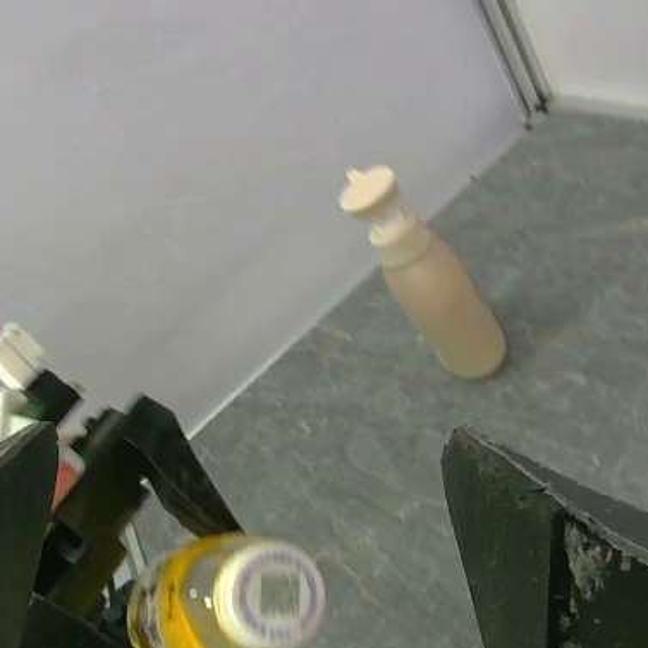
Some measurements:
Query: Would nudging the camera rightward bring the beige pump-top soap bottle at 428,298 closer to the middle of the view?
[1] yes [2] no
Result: [1]
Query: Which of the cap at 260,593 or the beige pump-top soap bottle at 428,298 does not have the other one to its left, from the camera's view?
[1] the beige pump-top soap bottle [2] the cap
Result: [2]
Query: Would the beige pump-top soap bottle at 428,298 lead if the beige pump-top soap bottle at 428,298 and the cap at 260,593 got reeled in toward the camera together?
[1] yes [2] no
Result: [2]
